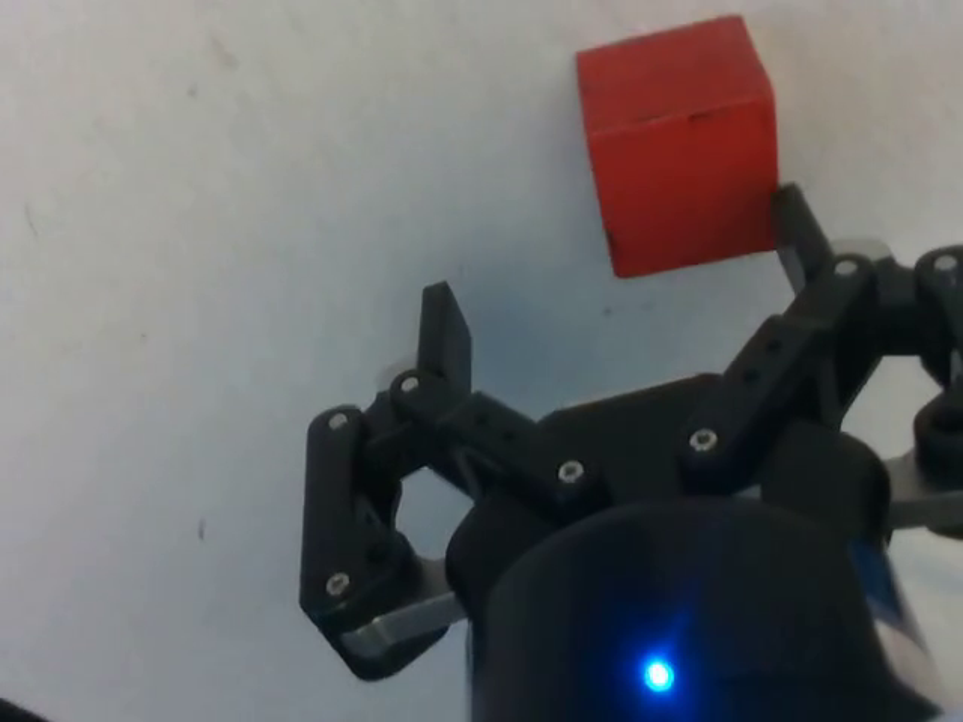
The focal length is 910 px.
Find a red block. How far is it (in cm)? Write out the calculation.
Location: (680, 145)
Edges: (662, 32), (710, 262)
Size in the image = sqrt((710 - 662)^2 + (262 - 32)^2) = 235 px
Real size: about 6.8 cm
Depth = focal length * real size / size in the image = 910 * 6.8 / 235 = 26.3 cm
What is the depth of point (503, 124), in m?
0.292
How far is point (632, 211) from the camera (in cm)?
25.5
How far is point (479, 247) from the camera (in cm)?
32.5
